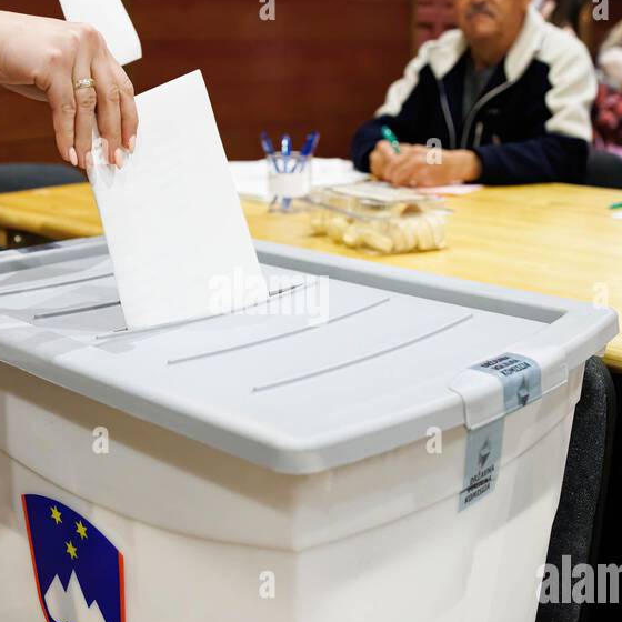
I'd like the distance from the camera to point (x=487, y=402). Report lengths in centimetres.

Approx. 83.2cm.

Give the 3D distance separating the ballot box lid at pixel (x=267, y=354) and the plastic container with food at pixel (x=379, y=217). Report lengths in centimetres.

Approx. 70.2cm.

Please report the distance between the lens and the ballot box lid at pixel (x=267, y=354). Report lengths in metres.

Approx. 0.950m.

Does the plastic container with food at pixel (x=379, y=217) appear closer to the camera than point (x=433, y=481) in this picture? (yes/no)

No.

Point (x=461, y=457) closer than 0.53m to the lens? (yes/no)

No.

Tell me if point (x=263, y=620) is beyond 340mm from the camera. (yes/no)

Yes.

